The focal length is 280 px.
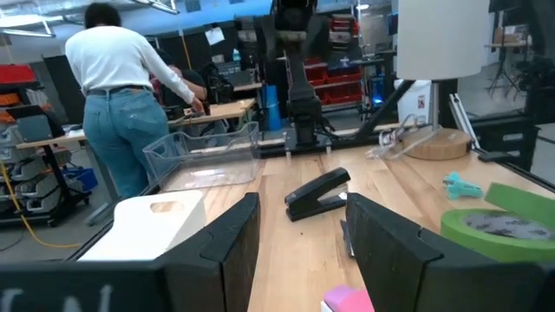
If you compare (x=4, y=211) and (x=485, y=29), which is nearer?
(x=485, y=29)

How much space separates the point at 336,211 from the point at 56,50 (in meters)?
5.622

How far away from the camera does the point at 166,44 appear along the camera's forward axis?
4.524 metres

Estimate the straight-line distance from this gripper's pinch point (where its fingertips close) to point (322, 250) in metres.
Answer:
0.294

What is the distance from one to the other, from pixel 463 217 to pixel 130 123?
1412 millimetres

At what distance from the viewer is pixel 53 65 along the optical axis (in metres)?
4.037

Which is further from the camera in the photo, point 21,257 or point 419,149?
point 21,257

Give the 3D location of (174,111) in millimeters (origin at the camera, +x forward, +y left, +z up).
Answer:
(2146, 807, 363)

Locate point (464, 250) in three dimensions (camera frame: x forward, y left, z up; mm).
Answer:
(63, -42, -21)

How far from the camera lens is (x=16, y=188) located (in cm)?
249.1

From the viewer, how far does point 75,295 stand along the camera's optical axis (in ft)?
0.117

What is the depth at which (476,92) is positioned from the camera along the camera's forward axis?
11.872 feet

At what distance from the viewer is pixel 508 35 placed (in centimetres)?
339.6

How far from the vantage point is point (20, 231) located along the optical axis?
2592 mm

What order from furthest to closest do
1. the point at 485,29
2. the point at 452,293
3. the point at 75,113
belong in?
the point at 75,113 > the point at 485,29 > the point at 452,293

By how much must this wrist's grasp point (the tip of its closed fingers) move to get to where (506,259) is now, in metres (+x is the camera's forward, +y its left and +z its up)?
(0.160, -0.209, -0.079)

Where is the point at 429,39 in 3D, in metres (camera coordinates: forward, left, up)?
(0.523, -0.281, 0.224)

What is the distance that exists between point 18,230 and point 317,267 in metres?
3.436

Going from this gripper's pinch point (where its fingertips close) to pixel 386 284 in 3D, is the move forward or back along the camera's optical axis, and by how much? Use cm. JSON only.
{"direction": "back", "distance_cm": 3.4}

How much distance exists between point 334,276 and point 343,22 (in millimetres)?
353

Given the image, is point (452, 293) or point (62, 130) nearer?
point (452, 293)

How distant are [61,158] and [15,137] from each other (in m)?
0.682

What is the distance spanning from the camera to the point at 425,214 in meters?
0.421

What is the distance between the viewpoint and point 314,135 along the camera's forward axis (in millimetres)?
758

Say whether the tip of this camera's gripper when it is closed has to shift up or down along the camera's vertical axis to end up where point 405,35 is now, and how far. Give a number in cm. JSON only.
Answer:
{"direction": "up", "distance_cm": 26.5}

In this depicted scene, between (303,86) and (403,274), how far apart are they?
668 mm

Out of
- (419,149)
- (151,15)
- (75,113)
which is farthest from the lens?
(151,15)
